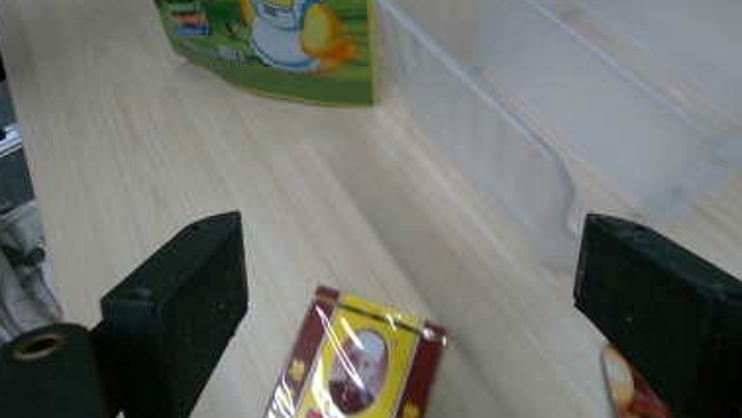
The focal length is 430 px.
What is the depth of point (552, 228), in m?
0.155
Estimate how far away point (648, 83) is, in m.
0.231
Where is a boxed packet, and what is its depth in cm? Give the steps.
Location: (350, 397)
Edges: (287, 363), (427, 406)
Size in pixels = sqrt((427 - 287)**2 + (406 - 363)**2) = 146 px
Actual size ~ 5.8 cm
Distance from the camera = focal length * actual size / size in pixels = 430 * 5.8 / 146 = 17.1 cm
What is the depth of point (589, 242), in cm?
9.2
